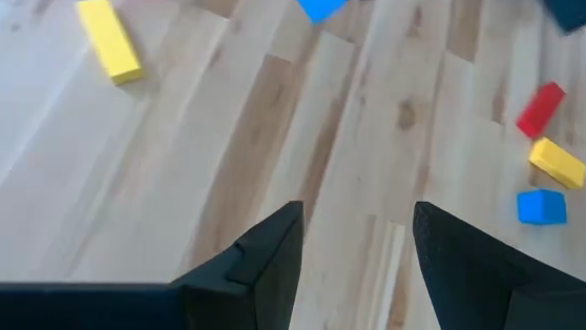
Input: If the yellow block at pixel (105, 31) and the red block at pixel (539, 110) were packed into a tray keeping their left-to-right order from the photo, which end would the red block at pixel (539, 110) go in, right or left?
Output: right
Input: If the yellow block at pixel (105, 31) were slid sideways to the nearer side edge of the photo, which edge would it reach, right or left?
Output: left
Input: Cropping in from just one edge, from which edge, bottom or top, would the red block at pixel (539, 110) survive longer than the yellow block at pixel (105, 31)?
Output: top
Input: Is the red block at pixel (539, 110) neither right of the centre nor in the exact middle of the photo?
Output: no
